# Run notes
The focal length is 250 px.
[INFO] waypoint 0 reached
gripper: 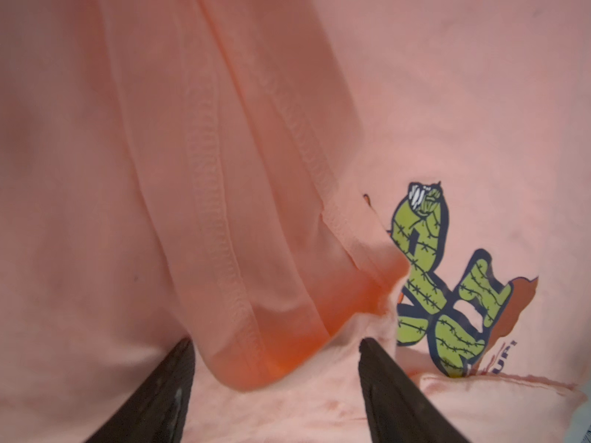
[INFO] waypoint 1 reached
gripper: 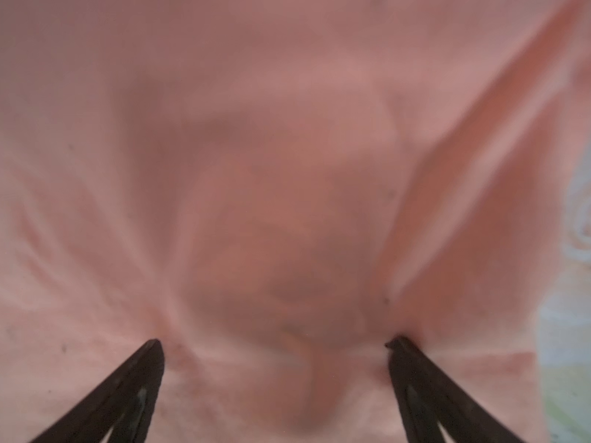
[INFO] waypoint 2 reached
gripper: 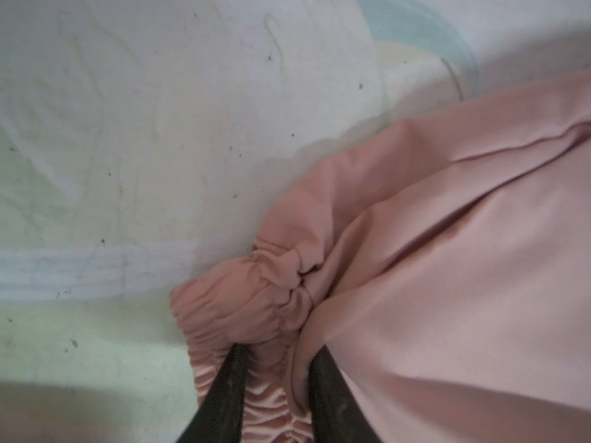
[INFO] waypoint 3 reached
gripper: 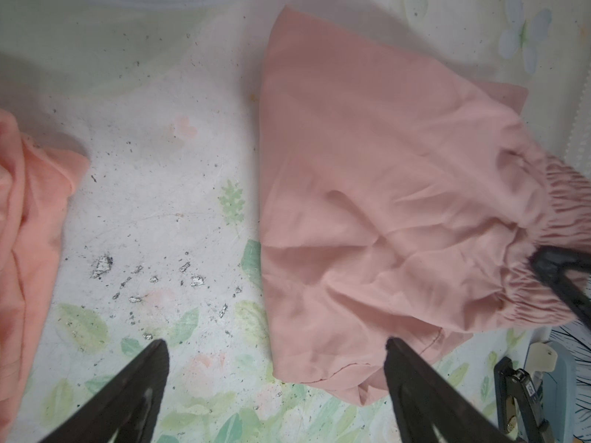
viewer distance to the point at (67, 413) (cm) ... 18.4
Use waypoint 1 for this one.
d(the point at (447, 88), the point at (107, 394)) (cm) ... 12.8
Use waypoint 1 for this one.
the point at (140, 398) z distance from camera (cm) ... 7.7
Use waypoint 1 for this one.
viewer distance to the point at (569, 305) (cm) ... 10.8
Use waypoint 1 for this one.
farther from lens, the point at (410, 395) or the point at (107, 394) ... point at (410, 395)
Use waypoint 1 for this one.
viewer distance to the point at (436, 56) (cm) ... 7.9
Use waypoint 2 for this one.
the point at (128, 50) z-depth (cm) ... 8.0
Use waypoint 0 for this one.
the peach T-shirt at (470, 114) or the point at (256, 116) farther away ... peach T-shirt at (470, 114)
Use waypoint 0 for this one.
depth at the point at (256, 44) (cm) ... 8.1
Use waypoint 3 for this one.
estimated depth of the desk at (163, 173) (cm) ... 18.3
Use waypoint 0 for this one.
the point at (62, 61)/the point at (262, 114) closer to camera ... point at (62, 61)
